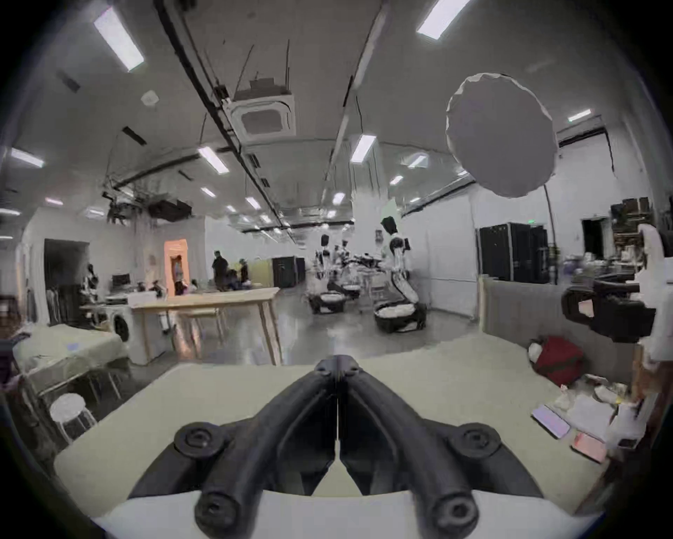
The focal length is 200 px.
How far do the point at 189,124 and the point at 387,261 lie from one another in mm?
6174

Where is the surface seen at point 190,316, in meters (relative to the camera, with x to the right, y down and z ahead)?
(-2.230, 0.704, 2.448)

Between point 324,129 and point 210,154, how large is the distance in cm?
360.1

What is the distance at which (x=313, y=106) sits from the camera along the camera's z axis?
4062 millimetres

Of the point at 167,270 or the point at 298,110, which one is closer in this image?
the point at 298,110

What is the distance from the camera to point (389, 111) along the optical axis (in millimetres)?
4376

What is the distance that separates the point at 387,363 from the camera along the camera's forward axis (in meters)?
0.953

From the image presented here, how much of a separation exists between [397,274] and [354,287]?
2452mm

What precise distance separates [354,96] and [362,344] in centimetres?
441.7

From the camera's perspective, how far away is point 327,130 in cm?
522.9

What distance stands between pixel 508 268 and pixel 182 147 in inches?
362.29

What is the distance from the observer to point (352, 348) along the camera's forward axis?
2211 millimetres

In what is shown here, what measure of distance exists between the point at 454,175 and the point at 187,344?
10.653 m

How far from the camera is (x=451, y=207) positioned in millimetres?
2573

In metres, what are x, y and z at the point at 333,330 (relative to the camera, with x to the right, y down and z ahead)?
(-0.046, 0.915, 2.951)

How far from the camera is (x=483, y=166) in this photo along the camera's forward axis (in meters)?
1.006

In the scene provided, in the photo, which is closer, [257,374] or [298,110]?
[257,374]

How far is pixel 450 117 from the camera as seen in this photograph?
97.3 centimetres

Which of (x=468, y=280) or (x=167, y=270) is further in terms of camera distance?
(x=167, y=270)

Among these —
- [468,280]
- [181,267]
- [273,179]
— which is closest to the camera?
[468,280]

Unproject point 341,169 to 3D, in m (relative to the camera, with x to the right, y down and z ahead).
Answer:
(0.181, -3.865, 7.059)

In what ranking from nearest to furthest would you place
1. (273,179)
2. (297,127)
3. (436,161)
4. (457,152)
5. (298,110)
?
(457,152) < (298,110) < (297,127) < (436,161) < (273,179)

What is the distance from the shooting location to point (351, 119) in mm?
4742
